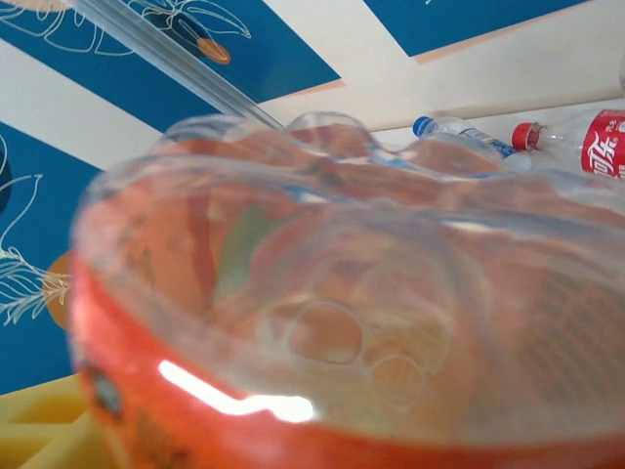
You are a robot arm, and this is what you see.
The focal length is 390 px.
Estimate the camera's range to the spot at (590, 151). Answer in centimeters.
It's 35.0 centimeters away.
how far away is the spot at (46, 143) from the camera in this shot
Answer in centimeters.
Estimated at 58.8 centimeters.
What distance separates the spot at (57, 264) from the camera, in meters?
Somewhere near 0.612 meters.
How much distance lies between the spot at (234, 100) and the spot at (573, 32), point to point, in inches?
~22.1 inches
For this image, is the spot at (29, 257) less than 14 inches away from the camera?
no
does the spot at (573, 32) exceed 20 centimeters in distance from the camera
yes
